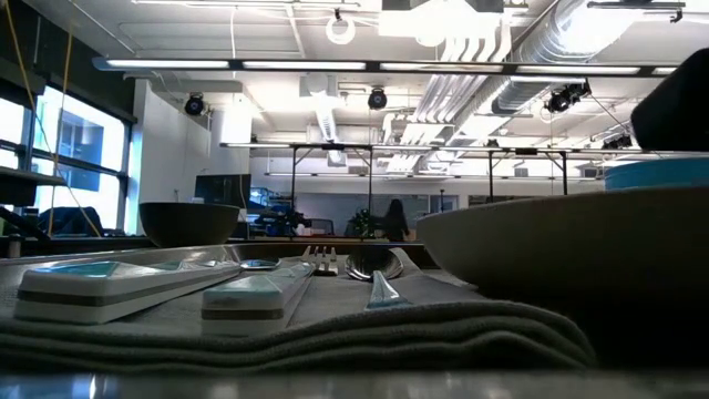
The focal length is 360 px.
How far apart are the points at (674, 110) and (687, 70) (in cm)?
1.5
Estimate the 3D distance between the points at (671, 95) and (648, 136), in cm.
1.9
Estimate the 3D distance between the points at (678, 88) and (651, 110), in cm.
1.5
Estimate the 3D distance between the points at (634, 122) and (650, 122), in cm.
1.1
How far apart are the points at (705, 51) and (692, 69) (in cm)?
1.1
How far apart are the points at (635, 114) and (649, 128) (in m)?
0.013
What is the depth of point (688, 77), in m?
0.136
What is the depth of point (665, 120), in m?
0.146
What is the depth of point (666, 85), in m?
0.147
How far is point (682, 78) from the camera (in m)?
0.138
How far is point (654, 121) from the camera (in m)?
0.153
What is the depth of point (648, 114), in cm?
15.6
